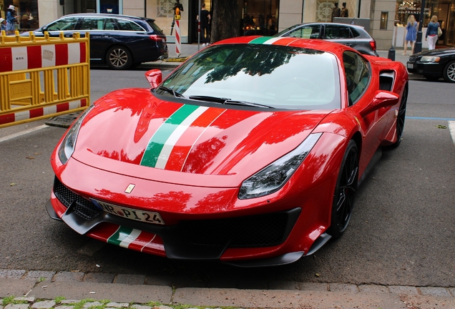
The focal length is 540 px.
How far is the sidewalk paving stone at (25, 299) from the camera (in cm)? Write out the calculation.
Endpoints: (13, 299), (35, 299)
True size ≈ 10.4 cm
Apparent size = 35 - 13 = 22 px
Distance = focal length · true size / apparent size = 540 · 10.4 / 22 = 255.3 cm
